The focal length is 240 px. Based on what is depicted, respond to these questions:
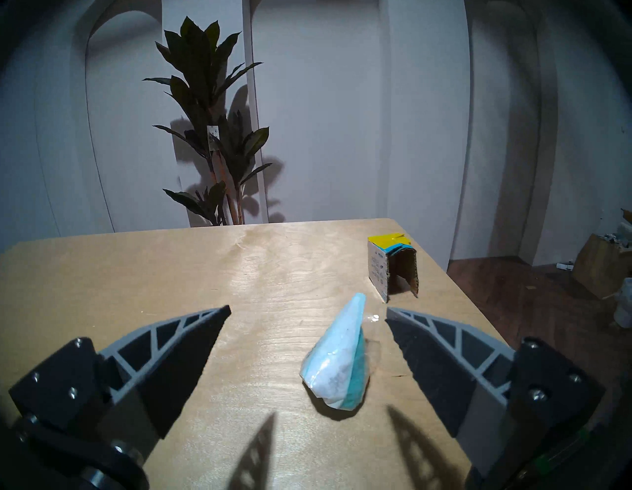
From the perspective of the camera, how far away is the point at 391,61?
118.2cm

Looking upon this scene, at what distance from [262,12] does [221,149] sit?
92.1 cm

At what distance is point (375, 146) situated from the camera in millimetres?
1536

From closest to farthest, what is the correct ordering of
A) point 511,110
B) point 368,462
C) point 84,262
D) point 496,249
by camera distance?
1. point 368,462
2. point 84,262
3. point 511,110
4. point 496,249

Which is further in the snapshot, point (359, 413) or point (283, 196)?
point (283, 196)

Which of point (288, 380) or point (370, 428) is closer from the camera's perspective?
point (370, 428)

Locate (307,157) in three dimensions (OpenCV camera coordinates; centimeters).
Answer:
(-1.1, -56.9, 157.1)

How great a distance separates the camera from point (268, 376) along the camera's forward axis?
19.4 centimetres

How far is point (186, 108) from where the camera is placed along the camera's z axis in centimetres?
108.4

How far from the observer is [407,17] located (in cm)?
107.7

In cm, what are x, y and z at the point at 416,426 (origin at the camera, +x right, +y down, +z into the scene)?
(7.4, 12.7, 14.5)

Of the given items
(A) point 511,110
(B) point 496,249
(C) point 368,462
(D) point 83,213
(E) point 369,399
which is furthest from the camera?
(B) point 496,249

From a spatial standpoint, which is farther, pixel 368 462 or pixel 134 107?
pixel 134 107

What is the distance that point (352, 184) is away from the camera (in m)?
1.634

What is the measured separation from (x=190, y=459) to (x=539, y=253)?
2.422 meters

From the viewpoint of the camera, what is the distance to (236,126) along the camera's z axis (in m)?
1.250

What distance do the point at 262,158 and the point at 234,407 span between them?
1591mm

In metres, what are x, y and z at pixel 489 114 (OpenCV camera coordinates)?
(1.244, -0.887, 1.436)

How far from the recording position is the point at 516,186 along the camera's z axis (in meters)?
1.618

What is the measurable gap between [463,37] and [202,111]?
1.509 m

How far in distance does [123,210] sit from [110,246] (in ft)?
5.205

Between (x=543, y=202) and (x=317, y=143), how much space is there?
68.71 inches

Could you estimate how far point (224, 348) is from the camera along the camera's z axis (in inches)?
8.81
